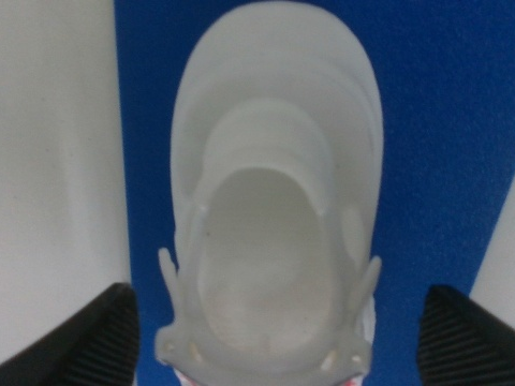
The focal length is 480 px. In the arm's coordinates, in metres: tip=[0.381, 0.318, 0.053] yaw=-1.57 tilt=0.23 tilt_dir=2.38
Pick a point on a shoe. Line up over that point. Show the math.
Shoe: pixel (277, 193)
Spot straight below the gripper: (290, 245)
Gap right in the picture ≈ -0.004 m
Gap up in the picture ≈ 0.017 m
Picture right, in the arm's axes = (cos(yaw), sin(yaw)) = (cos(-1.57), sin(-1.57)) = (0.001, -1.000)
Picture up, in the arm's axes = (-sin(yaw), cos(yaw)) = (1.000, 0.001)
Move = gap right × picture right + gap up × picture up = -0.004 × (0.001, -1.000) + 0.017 × (1.000, 0.001) = (0.017, 0.004) m
Goal = tip + move = (0.381, 0.318) + (0.017, 0.004) = (0.398, 0.322) m
Distance to move = √(0.017² + 0.004²) = 0.017 m
Already lined up (within 0.02 m)? 0.017 < 0.02, so yes
